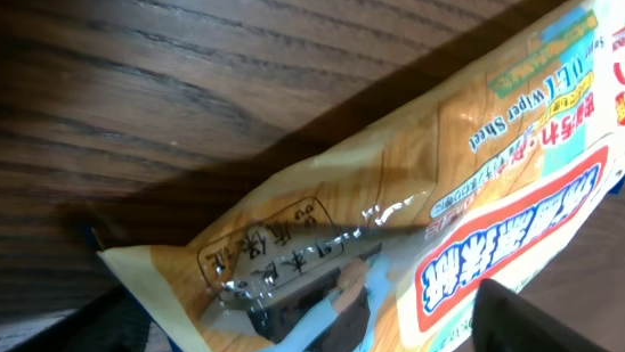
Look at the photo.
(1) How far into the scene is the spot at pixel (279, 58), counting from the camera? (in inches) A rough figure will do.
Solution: 4 in
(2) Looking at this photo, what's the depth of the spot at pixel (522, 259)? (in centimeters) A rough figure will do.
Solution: 15 cm
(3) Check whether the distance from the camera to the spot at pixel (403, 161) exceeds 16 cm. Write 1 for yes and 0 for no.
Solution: 0
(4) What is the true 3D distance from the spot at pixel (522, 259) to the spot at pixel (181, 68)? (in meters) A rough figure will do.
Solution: 0.14 m
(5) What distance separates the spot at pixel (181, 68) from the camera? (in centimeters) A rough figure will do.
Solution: 8 cm
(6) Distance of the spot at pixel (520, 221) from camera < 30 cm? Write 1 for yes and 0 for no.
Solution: 1
